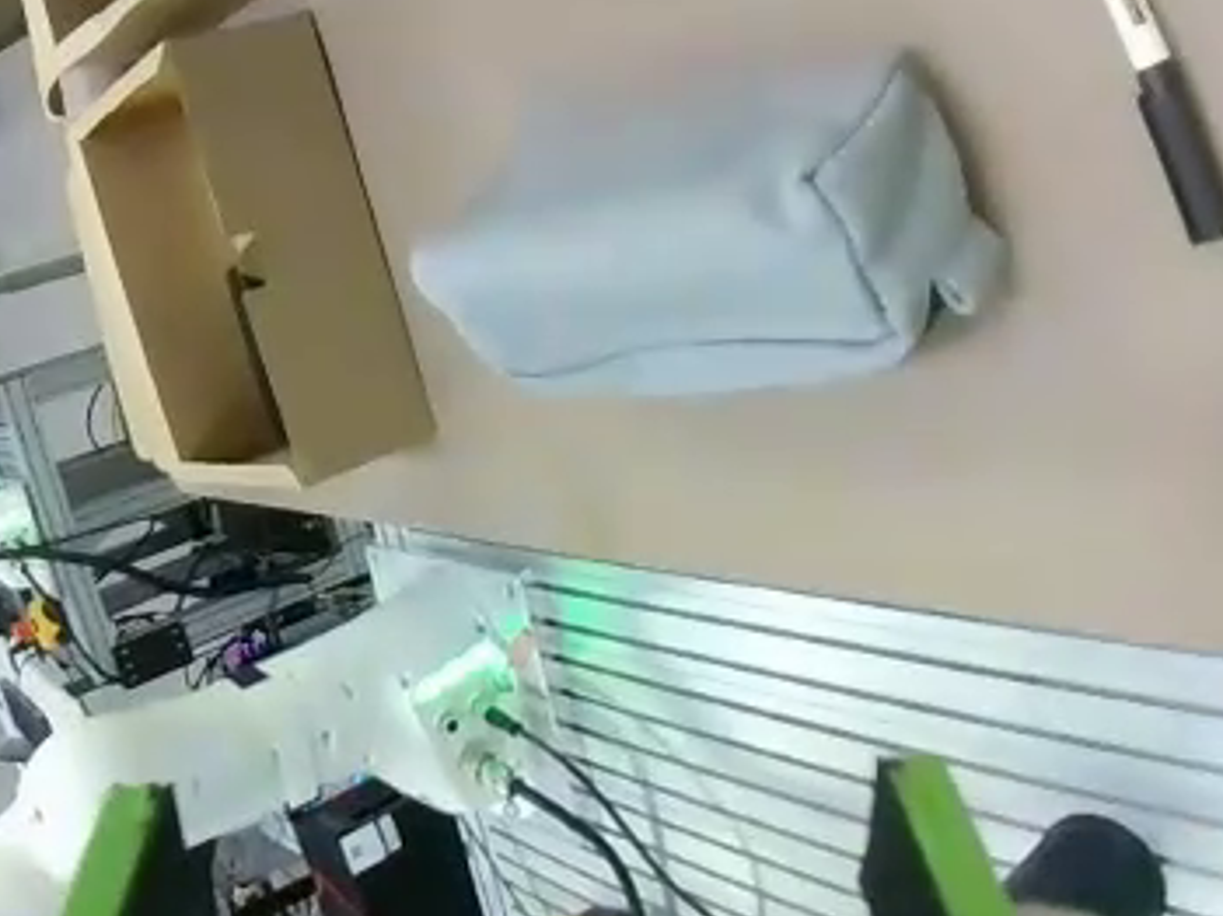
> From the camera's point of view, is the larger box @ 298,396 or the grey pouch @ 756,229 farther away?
the larger box
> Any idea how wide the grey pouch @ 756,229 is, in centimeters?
10.7 centimeters
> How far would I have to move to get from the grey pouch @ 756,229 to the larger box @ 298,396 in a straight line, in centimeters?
33.3 centimeters
